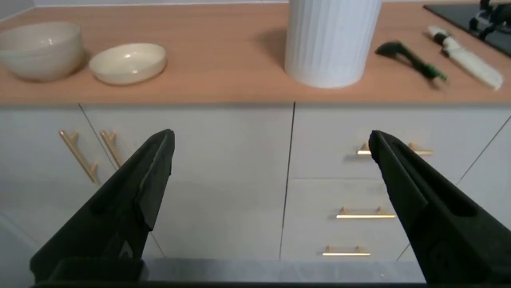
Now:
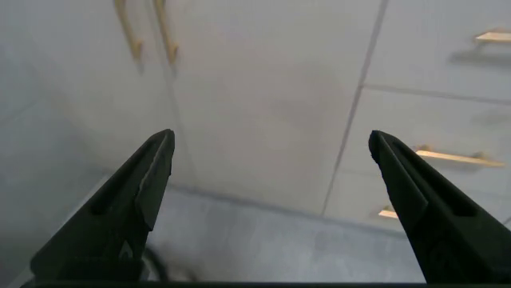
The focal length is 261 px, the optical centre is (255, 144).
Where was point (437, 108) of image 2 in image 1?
[345, 188]
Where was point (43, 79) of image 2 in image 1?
out of view
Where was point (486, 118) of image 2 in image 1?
[379, 190]
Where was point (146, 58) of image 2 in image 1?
[102, 175]
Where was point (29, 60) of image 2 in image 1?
out of view
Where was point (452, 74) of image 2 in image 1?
[349, 170]
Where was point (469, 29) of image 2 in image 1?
[352, 147]
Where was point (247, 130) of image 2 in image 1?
[203, 214]
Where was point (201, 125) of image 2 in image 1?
[161, 214]
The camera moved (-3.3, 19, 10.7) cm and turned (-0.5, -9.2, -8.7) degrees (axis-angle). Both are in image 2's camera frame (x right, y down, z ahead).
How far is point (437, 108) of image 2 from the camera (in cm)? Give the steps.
Match in image 1: (345, 188)
Lens distortion: small
Corrected for the turn = (345, 188) rotated by (0.5, 9.2, 8.7) degrees = (386, 206)
Disparity in y = 206 - 108 = 98 px
Pixels from centre = 206 - 144 = 62 px
Depth = (focal length * move down - pixels from centre * move ahead) / disparity = (261 * 19 - 62 * 10.7) / 98 = (4959 - 663.4) / 98 = 4295.6 / 98 = 43.8 cm
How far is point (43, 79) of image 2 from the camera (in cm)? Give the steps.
Match in image 1: out of view, so can't triangulate
Depth ≈ 64.1 cm
